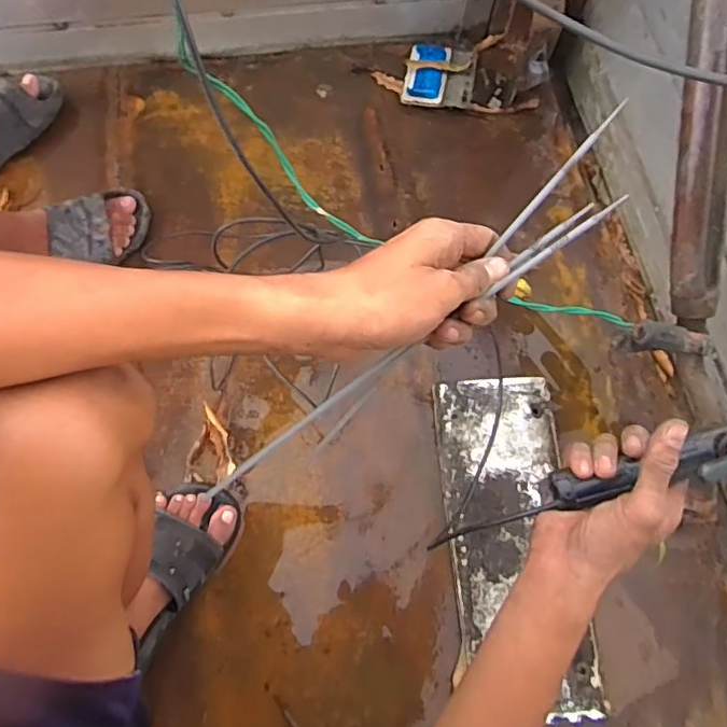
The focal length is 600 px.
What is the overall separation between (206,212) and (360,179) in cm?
23.9

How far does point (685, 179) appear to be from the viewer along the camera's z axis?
1.944 feet

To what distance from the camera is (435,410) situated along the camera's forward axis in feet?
2.567

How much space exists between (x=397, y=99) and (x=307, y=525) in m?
0.673

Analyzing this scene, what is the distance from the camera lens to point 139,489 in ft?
1.232

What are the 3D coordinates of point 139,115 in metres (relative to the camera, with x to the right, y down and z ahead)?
(-0.354, -0.391, 0.945)

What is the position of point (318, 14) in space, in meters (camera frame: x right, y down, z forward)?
(-0.073, -0.562, 0.961)

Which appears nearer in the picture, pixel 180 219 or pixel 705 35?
pixel 705 35

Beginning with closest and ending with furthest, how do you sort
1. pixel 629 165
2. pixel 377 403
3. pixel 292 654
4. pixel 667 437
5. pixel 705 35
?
pixel 667 437 < pixel 705 35 < pixel 292 654 < pixel 377 403 < pixel 629 165

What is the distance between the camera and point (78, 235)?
0.804 meters

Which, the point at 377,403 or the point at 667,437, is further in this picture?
the point at 377,403

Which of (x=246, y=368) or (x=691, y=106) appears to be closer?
(x=691, y=106)

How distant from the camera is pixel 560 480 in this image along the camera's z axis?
0.423 m

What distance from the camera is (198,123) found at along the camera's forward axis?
96.1 centimetres

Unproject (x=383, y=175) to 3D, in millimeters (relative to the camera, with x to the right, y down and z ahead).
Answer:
(32, -291, 922)

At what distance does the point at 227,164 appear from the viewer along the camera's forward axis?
93.5 centimetres

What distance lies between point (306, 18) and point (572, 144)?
1.557 feet

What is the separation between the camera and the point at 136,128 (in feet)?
3.075

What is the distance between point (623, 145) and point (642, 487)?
0.670m

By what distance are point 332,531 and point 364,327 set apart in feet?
1.619

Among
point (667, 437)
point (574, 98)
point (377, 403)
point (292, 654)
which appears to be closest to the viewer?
point (667, 437)

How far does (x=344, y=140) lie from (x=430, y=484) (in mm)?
554

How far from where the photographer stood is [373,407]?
78.3 cm
